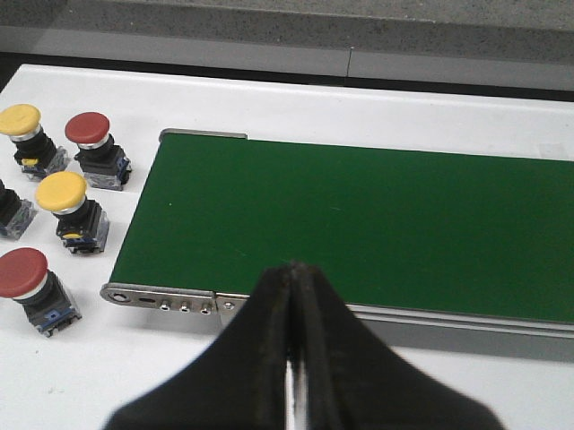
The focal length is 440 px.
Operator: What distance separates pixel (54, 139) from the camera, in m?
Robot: 0.484 meters
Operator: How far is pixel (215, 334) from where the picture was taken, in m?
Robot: 0.360 meters
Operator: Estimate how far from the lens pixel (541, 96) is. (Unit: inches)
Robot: 21.4 inches
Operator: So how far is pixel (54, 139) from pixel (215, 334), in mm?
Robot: 290 millimeters
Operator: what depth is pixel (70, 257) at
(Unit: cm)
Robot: 39.8 centimeters
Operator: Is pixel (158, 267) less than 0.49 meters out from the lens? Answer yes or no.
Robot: yes
